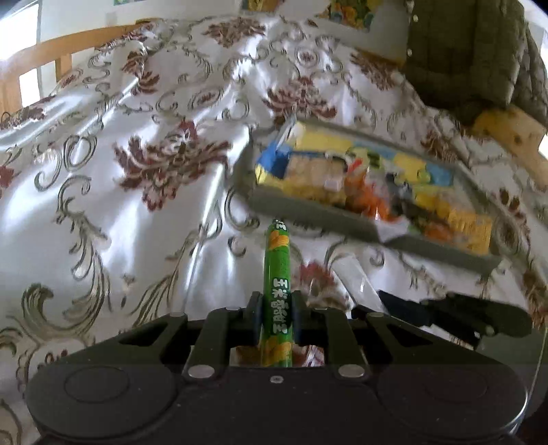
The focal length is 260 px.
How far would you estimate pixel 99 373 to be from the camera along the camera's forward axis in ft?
0.16

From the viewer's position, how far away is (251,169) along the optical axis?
1.052 ft

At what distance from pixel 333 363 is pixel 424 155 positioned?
1.611 feet

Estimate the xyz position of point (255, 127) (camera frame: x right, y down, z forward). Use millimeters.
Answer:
(-36, -178, 397)

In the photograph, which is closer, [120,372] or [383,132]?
[120,372]

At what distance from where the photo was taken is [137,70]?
0.32 m

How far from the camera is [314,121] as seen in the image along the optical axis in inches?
16.99

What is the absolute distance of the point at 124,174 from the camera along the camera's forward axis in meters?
0.24

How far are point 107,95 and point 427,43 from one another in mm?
868

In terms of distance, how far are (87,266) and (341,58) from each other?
0.67m

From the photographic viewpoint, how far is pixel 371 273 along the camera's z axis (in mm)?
239

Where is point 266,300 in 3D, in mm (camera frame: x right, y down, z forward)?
(-6, 37, 142)

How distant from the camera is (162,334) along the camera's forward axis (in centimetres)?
7.5

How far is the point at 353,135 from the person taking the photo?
43.5cm

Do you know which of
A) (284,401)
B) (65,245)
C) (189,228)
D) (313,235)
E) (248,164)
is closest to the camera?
(284,401)

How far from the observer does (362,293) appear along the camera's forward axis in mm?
195

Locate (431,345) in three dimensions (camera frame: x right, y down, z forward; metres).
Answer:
(0.048, 0.034, 0.063)

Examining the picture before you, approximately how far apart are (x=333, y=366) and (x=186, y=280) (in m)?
0.14

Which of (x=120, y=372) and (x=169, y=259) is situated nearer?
(x=120, y=372)

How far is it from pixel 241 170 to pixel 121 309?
21.3cm

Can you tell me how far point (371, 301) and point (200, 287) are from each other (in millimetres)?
134

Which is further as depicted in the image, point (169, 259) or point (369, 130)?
point (369, 130)

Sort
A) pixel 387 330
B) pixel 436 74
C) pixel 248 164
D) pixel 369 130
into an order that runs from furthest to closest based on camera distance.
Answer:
pixel 436 74 → pixel 369 130 → pixel 248 164 → pixel 387 330
